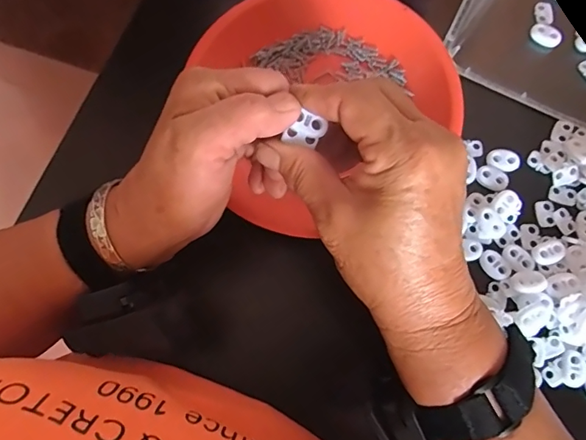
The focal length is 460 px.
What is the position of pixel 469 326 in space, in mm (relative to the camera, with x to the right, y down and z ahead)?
(83, 50, 216)

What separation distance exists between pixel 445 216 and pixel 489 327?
0.209ft

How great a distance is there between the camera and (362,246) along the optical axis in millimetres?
207

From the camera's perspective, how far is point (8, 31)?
1.346m

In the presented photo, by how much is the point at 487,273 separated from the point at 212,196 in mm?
201

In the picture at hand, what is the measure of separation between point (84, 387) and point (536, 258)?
0.931ft

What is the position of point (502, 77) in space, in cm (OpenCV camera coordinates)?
(16.0, -10.9, 35.2)

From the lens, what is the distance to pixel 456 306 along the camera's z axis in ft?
0.699

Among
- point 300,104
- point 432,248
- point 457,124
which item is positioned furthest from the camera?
point 457,124

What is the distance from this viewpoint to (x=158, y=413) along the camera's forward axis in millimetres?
215

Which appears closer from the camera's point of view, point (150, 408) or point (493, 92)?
point (150, 408)

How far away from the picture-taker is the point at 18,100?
1.260m

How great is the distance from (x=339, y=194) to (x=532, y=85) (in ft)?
0.754

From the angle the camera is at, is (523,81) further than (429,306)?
Yes

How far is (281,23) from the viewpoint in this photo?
35.9 centimetres

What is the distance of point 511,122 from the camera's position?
1.132 ft

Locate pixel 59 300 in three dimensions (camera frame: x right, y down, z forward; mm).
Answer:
(-127, 44, 251)

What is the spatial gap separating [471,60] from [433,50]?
0.035 metres

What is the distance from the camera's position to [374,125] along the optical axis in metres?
0.199

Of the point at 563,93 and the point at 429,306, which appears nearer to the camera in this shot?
the point at 429,306

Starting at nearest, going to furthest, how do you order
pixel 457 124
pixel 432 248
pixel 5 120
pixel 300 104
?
pixel 432 248 → pixel 300 104 → pixel 457 124 → pixel 5 120

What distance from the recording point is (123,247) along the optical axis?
239mm

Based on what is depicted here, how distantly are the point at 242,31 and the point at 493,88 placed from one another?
0.196m
